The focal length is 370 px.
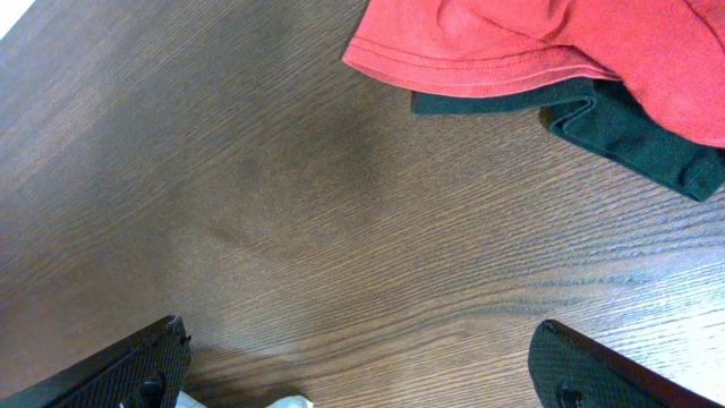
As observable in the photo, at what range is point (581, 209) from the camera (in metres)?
0.20

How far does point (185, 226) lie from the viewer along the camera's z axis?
302 mm

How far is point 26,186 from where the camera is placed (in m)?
0.39

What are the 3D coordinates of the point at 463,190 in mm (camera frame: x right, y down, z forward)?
(62, -7, 219)

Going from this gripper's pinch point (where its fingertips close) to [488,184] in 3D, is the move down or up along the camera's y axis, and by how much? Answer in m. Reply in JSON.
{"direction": "up", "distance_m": 0.046}

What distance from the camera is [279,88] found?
0.26 m

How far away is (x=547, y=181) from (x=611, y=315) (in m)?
0.08

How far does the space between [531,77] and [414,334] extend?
0.542 feet

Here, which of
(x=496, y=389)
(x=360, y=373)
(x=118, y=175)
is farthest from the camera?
(x=118, y=175)

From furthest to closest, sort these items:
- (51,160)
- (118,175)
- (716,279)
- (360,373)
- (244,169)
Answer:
(51,160)
(118,175)
(244,169)
(360,373)
(716,279)

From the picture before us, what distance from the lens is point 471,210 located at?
21.8cm

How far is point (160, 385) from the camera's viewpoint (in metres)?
0.08

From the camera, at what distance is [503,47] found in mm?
202

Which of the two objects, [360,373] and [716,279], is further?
[360,373]

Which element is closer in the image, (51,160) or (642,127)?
(642,127)

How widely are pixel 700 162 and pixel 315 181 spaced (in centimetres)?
20.9

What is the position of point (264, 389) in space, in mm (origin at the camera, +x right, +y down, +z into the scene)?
(-72, 142, 278)

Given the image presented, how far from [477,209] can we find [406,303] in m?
0.07

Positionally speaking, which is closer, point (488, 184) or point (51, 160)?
point (488, 184)

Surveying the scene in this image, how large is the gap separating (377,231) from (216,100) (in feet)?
0.54

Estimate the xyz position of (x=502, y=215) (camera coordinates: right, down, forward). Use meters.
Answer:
(0.082, 0.008, 0.211)

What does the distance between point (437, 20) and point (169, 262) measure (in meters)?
0.28

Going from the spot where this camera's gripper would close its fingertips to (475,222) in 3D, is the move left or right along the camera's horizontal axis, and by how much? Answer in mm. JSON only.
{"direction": "right", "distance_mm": 69}

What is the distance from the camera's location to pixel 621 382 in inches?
2.53

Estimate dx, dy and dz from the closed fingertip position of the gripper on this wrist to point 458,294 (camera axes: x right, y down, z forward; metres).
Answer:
(0.060, 0.020, 0.127)

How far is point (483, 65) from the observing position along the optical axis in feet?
0.67

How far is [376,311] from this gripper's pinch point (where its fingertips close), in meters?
0.15
